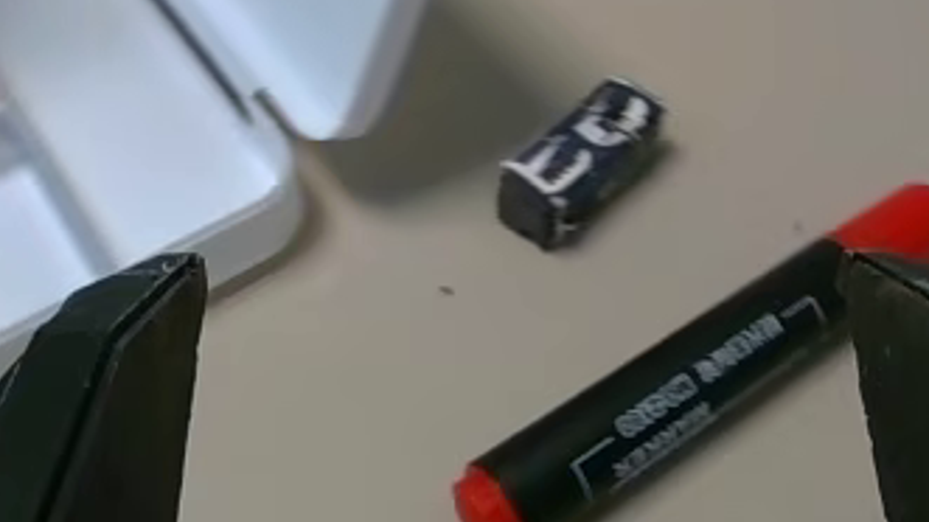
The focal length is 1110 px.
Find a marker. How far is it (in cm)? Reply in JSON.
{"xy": [576, 461], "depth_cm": 19.7}
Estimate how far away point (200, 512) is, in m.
0.209
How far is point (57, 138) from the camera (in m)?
0.268
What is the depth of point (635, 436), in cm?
20.1
